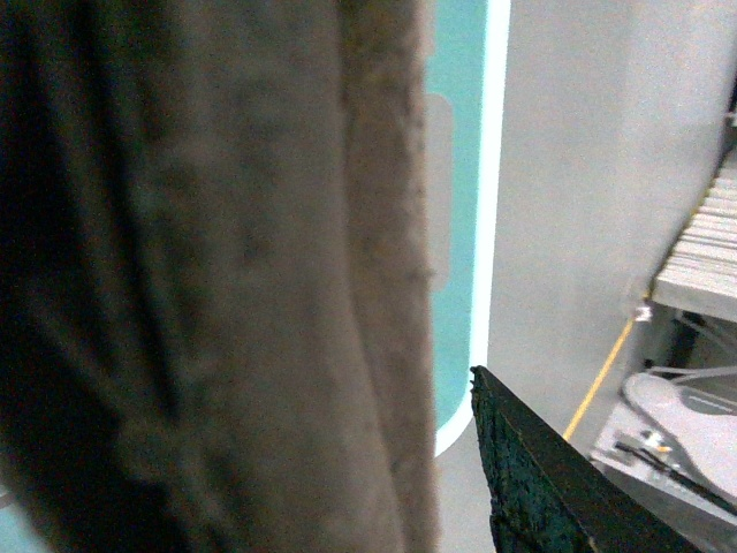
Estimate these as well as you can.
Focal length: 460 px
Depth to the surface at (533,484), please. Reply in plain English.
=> The surface at (533,484) lies at roughly 7.2 cm from the camera.
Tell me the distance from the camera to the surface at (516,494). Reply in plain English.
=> The estimated depth of the surface at (516,494) from the camera is 7.7 cm.
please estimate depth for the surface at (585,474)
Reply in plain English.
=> The estimated depth of the surface at (585,474) from the camera is 6.9 cm.
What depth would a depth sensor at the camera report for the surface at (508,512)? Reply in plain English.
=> The camera sees the surface at (508,512) at a depth of 8.0 cm.
